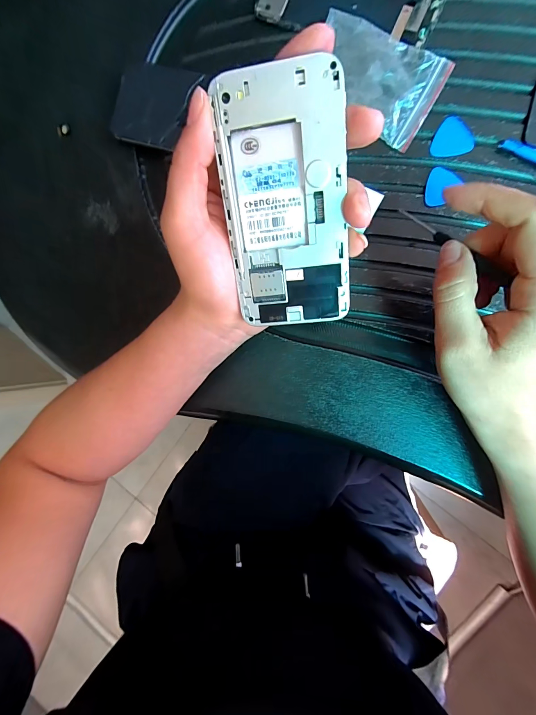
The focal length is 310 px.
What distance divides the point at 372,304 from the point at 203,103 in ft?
0.59

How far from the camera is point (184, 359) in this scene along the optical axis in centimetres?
20.9

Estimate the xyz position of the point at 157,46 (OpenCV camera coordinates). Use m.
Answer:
(-0.101, -0.286, 0.286)

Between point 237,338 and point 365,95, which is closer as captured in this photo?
point 237,338

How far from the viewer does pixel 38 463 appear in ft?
0.81

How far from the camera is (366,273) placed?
0.849 ft

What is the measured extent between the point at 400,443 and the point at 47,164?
41.5cm

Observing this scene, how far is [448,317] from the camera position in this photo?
0.16 meters

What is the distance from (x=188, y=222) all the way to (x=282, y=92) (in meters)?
0.07

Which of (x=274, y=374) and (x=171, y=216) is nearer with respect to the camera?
(x=171, y=216)

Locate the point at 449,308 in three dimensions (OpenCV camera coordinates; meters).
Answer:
(0.096, -0.026, 0.164)

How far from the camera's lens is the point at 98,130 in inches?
11.72

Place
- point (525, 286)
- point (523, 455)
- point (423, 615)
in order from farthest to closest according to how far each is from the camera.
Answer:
point (423, 615) > point (523, 455) > point (525, 286)

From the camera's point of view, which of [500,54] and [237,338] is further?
[500,54]

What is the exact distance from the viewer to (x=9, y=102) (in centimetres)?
31.0

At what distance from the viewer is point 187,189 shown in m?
0.15

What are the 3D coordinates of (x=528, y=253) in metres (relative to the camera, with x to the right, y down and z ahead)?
(0.119, -0.047, 0.142)

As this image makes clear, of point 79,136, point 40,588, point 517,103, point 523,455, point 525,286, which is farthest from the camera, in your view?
point 79,136

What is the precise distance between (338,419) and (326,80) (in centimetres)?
21.6

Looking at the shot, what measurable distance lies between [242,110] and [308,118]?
0.03 meters

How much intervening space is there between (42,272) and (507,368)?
38.9cm

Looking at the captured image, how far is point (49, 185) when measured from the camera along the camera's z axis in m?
0.30

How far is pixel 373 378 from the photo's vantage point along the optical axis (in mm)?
257
